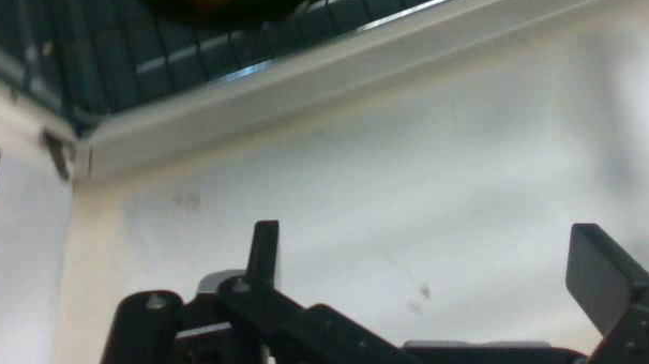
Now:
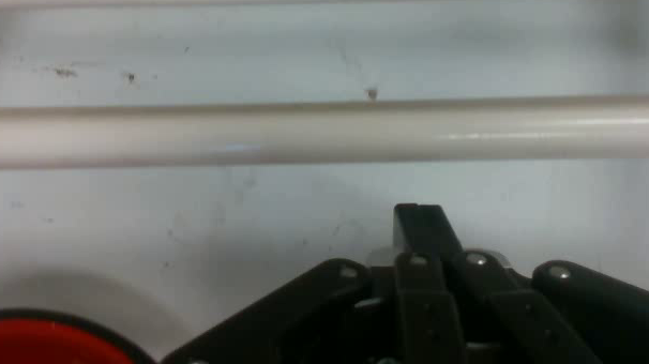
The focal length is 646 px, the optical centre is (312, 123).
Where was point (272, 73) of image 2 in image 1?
[341, 300]
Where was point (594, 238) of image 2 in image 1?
out of view
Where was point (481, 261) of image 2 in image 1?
on the gripper
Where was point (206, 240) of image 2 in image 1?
out of view
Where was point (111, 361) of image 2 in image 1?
out of view
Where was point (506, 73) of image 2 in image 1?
[529, 242]
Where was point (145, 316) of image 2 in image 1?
out of view
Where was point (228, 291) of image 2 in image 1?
out of view
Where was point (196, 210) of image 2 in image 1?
out of view
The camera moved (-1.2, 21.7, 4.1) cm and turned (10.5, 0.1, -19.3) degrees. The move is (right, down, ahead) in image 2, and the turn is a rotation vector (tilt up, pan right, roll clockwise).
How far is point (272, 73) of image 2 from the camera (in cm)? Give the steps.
In image 1: (341, 300)
Lens distortion: small
Without the rotation = (341, 300) rotated by (-10.5, -0.1, 19.3) degrees = (257, 433)
Parallax in y = 433 − 73 = 360 px
Pixels from centre = 433 − 123 = 310 px
Depth = (focal length × move down − pixels from centre × move ahead) / parallax = (646 × 21.7 − 310 × 4.1) / 360 = (14018.2 − 1271) / 360 = 12747.2 / 360 = 35.4 cm
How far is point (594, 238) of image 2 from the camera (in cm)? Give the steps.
In image 1: out of view, so can't triangulate
Estimated depth ≈ 30.0 cm
